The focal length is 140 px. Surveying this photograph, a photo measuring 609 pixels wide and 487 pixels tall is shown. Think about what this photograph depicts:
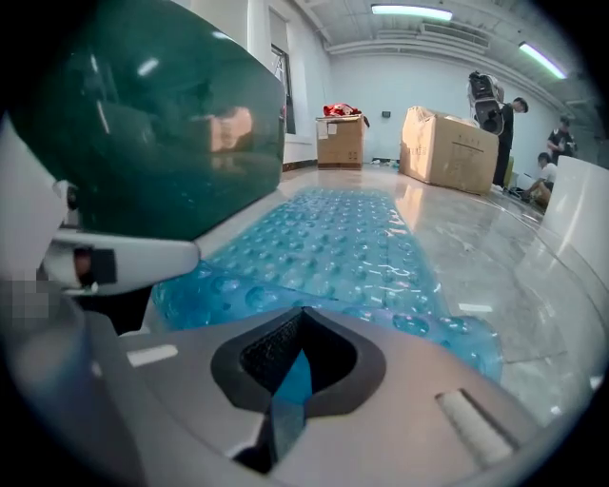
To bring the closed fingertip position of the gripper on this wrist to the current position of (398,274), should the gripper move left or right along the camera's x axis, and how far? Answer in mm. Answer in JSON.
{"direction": "right", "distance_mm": 147}

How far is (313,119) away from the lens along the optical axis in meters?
1.784

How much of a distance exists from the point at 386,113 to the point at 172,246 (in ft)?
11.517

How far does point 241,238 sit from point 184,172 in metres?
0.209

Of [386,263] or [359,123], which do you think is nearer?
[386,263]

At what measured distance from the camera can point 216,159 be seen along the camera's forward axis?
332 millimetres

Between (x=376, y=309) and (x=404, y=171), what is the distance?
1.465 m

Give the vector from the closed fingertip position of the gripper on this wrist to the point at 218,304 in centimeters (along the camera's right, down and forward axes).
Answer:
(-11.3, 3.9, 6.5)

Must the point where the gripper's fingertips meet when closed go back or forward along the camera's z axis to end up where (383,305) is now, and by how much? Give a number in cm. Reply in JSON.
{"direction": "forward", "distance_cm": 5.0}

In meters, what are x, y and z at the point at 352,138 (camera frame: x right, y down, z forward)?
(0.447, -0.954, 1.188)

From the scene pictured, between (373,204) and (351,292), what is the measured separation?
1.200 feet

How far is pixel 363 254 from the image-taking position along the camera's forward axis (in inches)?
9.58

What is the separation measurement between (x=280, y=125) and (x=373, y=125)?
2.808 m

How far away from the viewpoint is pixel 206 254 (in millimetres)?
278

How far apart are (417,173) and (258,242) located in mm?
1211

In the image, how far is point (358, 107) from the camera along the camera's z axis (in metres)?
2.211

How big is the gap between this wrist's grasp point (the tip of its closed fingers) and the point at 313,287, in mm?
89

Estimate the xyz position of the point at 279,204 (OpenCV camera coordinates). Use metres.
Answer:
(-0.096, -0.122, 0.517)

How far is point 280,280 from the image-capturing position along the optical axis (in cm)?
20.8

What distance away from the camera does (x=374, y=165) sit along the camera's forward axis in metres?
1.773

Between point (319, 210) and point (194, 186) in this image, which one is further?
point (319, 210)

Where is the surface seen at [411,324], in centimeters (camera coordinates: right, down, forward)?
(11.9, 9.8, 12.7)

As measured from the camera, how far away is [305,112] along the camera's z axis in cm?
166.3

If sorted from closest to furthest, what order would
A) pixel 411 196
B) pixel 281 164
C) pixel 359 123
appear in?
pixel 411 196 < pixel 281 164 < pixel 359 123

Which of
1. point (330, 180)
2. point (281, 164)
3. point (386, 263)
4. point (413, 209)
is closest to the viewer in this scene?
point (386, 263)

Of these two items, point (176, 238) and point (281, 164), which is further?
point (281, 164)

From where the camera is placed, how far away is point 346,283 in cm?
19.3
